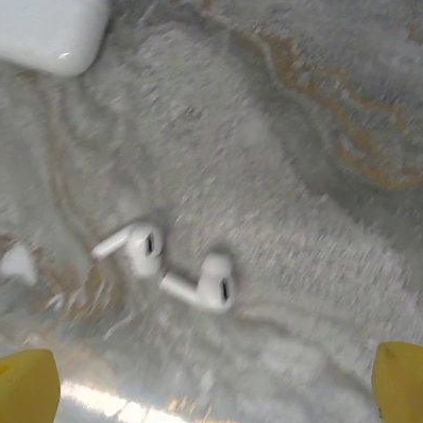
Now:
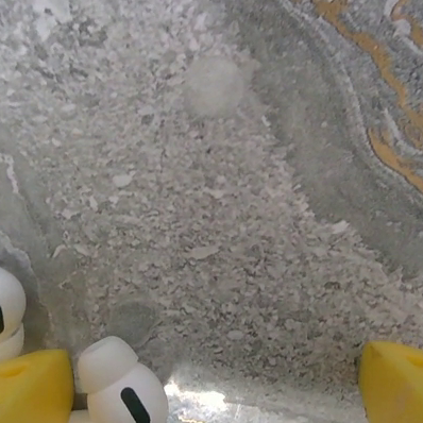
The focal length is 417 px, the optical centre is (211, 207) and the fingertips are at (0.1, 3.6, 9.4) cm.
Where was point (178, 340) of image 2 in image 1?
[240, 265]
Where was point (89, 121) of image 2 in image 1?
[194, 153]
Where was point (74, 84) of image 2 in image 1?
[188, 136]
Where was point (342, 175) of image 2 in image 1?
[322, 170]
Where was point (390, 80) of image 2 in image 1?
[342, 119]
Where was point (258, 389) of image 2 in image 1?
[286, 295]
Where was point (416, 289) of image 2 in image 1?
[373, 231]
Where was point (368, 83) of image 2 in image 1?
[330, 122]
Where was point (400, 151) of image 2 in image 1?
[352, 155]
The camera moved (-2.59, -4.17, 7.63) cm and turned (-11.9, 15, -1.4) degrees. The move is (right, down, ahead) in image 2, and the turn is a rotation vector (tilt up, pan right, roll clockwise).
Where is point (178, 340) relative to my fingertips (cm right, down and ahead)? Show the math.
Match in image 1: (240, 265)
Lens distortion: small
With the camera's turn undone = (240, 265) rotated by (11.9, -15, 1.4) degrees = (129, 177)
Parallax in y = 177 − 340 = -163 px
Pixels from centre = 177 − 207 = -30 px
Depth = (focal length × move down − pixels from centre × move ahead) ÷ parallax = (417 × (-4.17) − (-30) × 7.63) ÷ (-163) = (-1738.89 − (-228.9)) ÷ (-163) = -1509.99 ÷ (-163) = 9.3 cm
Right of the camera = (x − centre x) × depth ÷ focal length = (178 − 211) × 9.3 ÷ 417 = -0.7 cm
Down from the camera = (y − centre y) × depth ÷ focal length = (340 − 207) × 9.3 ÷ 417 = 3.0 cm
From the fingertips = (right, down, depth) − fingertips = (-0.7, 3.0, 9.3) − (0.1, 3.6, 9.4) = (-0.8, -0.6, -0.1) cm
Is that point where the fingertips would close? yes
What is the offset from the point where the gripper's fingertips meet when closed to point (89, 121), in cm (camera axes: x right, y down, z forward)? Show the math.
Match in image 1: (194, 153)
Lens distortion: small
With the camera's turn undone = (194, 153) rotated by (11.9, -15, 1.4) degrees = (79, 54)
Parallax in y = 54 − 121 = -67 px
Pixels from centre = 54 − 207 = -153 px
Depth = (focal length × move down − pixels from centre × move ahead) ÷ parallax = (417 × (-4.17) − (-153) × 7.63) ÷ (-67) = (-1738.89 − (-1167.39)) ÷ (-67) = -571.5 ÷ (-67) = 8.5 cm
Right of the camera = (x − centre x) × depth ÷ focal length = (89 − 211) × 8.5 ÷ 417 = -2.5 cm
Down from the camera = (y − centre y) × depth ÷ focal length = (121 − 207) × 8.5 ÷ 417 = -1.8 cm
From the fingertips = (right, down, depth) − fingertips = (-2.5, -1.8, 8.5) − (0.1, 3.6, 9.4) = (-2.6, -5.4, -0.9) cm
Is that point where the fingertips would close? no
